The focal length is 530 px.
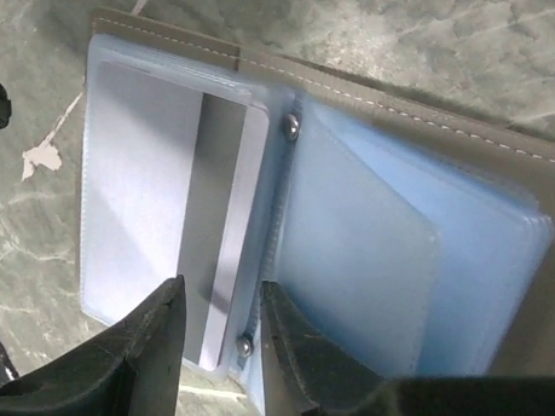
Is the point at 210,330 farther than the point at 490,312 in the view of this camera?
Yes

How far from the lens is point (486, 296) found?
0.104 meters

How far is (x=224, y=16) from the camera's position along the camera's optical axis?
0.144 metres

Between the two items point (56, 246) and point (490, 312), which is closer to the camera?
point (490, 312)

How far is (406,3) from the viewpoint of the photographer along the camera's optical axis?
0.117 metres

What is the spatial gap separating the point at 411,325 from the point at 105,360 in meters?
0.066

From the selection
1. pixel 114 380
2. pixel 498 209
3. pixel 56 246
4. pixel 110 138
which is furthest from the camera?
pixel 56 246

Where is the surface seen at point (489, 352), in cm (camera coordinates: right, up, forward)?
(4.3, -2.9, 10.8)

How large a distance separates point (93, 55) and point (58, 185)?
0.081m

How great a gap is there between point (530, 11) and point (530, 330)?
6.8 cm

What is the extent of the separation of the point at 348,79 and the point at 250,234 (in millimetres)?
47

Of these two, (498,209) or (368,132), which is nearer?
(498,209)

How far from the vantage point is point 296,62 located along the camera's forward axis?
0.136m

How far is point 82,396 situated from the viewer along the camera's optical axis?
2.54 inches

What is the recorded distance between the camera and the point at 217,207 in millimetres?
142

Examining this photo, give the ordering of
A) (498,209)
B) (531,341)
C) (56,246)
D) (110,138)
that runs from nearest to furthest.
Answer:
(498,209) → (531,341) → (110,138) → (56,246)

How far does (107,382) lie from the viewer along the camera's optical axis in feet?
0.241

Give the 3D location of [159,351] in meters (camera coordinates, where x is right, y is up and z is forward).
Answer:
(-0.023, -0.028, 0.100)

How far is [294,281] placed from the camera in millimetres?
141

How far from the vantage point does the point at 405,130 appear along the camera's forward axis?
4.90 inches

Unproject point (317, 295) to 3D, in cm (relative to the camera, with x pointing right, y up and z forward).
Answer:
(1.0, -2.3, 13.5)

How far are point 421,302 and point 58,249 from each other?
166mm

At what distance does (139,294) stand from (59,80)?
87 mm
